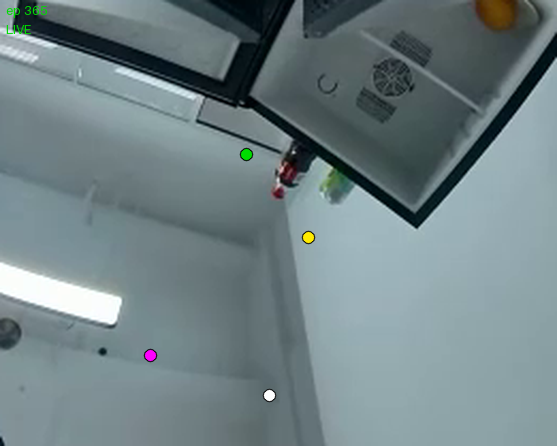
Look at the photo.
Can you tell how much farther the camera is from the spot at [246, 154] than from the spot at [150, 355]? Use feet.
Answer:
2.4 feet
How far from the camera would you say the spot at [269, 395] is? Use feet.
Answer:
7.2 feet
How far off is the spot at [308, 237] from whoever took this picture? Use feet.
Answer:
7.0 feet
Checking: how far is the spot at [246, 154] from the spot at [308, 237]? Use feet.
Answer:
3.7 feet
